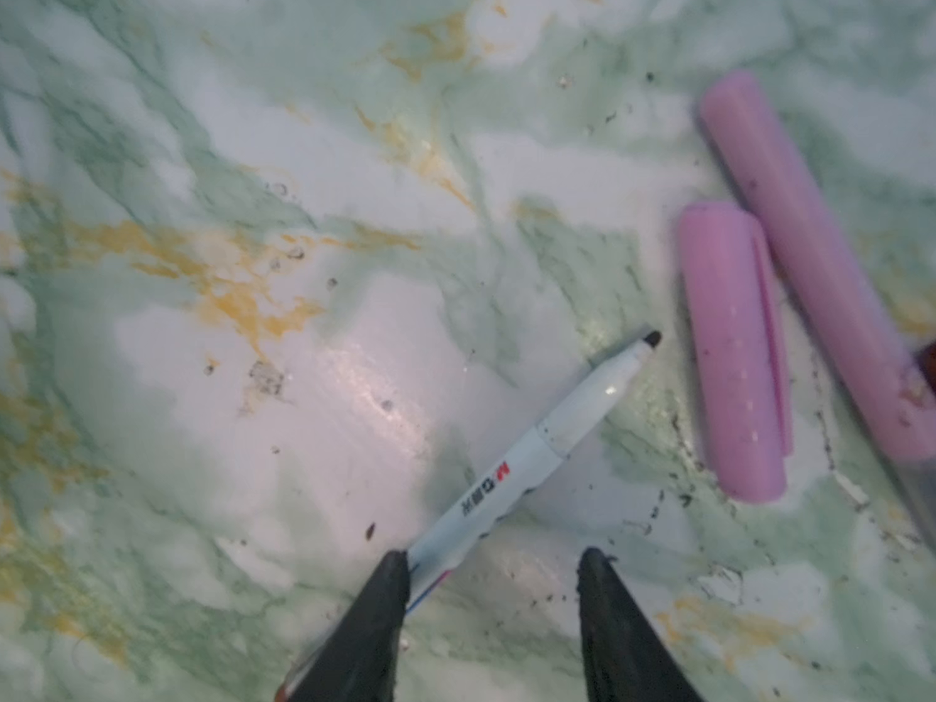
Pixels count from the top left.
Would the claim 'the white pen located at (546, 444) sits to the left of the pink cap located at (722, 239) from the camera's view' be a mistake?
Answer: No.
Suppose the frame were flipped horizontally; would the white pen located at (546, 444) then be leftward of the pink pen located at (910, 428)?
Answer: No.
Ranking the objects by how close they appear to the image's bottom edge, closest first, does the pink pen located at (910, 428) rank above the pink cap located at (722, 239)?
Answer: Yes.
Listing them left to right as the camera sees them, which should I name first, the pink pen located at (910, 428) or the pink cap located at (722, 239)?
Answer: The pink cap.
